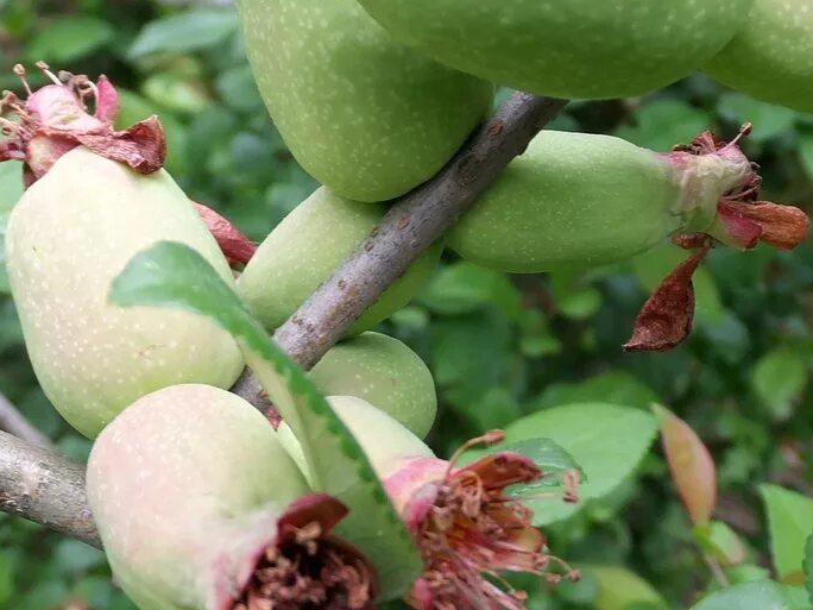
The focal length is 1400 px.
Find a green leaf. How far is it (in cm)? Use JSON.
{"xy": [288, 397], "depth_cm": 9.9}
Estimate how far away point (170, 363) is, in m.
0.119
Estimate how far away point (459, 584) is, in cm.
10.6
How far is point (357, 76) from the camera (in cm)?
12.0
